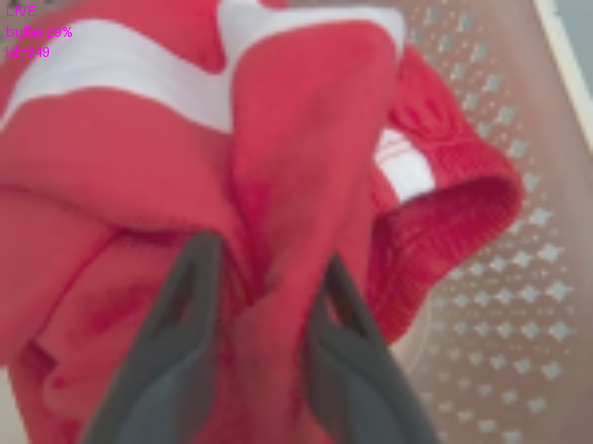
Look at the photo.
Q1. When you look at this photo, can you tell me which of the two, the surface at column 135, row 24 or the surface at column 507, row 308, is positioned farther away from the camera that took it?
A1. surface at column 507, row 308

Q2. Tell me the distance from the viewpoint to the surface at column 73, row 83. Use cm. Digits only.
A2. 11.2

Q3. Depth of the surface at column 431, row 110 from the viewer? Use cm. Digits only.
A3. 15.0

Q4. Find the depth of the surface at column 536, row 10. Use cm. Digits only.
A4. 15.0

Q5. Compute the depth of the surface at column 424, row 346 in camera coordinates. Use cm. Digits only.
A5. 23.5

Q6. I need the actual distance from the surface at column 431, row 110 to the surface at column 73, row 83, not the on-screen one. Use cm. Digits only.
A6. 8.7

